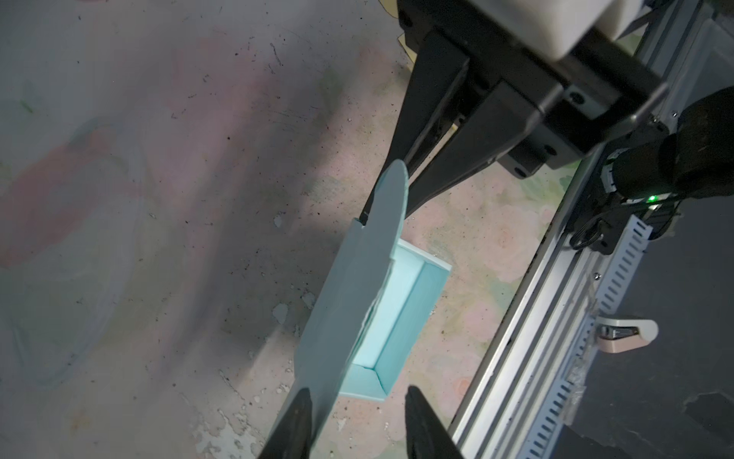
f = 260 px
**From this vantage point, how far off is the spot at pixel column 123, row 51, in mm? Number only.**
292

**How far away from the viewer does the spot at pixel column 367, row 28 sit, in mm? Number only.**
327

**The spot at pixel column 608, row 71 and the spot at pixel column 207, row 384: which is further from the camera?**
spot at pixel column 207, row 384

